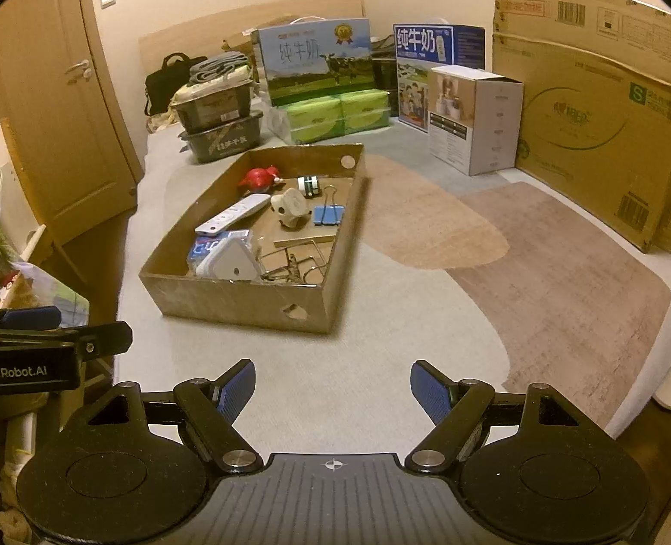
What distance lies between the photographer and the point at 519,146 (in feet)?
1.718

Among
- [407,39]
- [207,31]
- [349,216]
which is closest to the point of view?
[349,216]

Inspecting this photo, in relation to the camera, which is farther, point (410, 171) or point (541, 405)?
point (410, 171)

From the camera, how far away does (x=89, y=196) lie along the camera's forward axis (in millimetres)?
1511

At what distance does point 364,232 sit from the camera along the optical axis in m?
0.424

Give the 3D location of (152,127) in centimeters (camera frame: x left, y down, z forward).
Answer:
(88.4, -71.7, 127.5)

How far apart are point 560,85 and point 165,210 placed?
75.1 cm

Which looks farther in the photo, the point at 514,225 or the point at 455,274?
the point at 514,225

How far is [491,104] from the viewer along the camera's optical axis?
44.7 centimetres

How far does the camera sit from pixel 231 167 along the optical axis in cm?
49.0

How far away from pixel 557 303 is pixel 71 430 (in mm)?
401

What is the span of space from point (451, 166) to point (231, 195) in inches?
15.76

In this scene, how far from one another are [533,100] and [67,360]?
0.682 metres

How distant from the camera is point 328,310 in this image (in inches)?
11.51

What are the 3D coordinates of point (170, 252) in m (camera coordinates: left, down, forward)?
(0.202, -0.026, 0.360)

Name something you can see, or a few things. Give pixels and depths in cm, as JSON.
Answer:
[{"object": "shared cardboard box", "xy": [240, 297], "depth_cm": 29.3}]

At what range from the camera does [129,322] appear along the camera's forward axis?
0.347 m

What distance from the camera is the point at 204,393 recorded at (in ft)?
0.284
